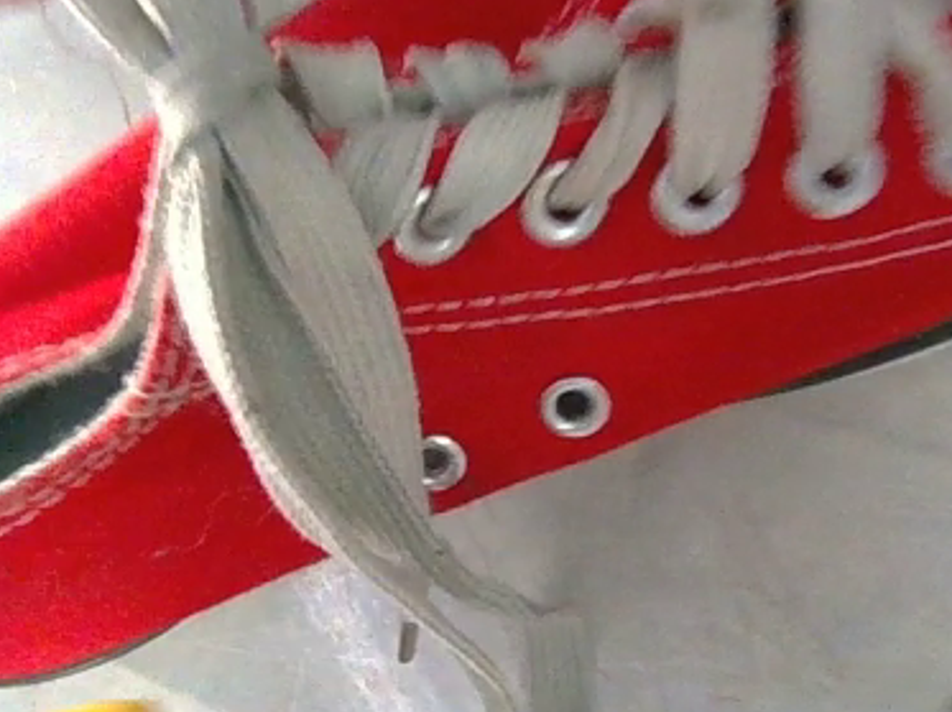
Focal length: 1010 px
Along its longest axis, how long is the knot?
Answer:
Around 1.3 cm long.
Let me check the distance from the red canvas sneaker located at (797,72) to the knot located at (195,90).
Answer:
6.2 cm
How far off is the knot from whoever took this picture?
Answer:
I'd say 9.5 cm.
